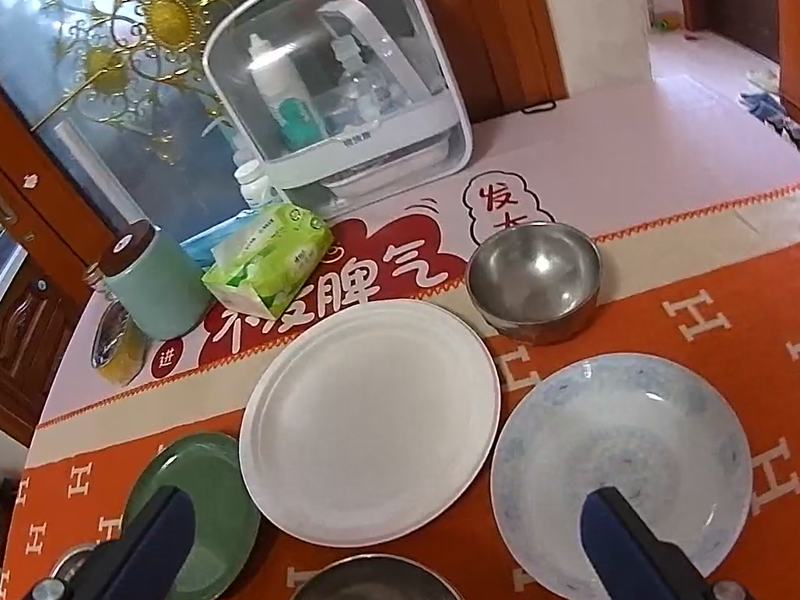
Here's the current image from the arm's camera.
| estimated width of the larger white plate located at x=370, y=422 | 226 mm. |
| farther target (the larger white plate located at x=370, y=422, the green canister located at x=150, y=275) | The green canister. |
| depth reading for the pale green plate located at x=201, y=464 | 423 mm. |
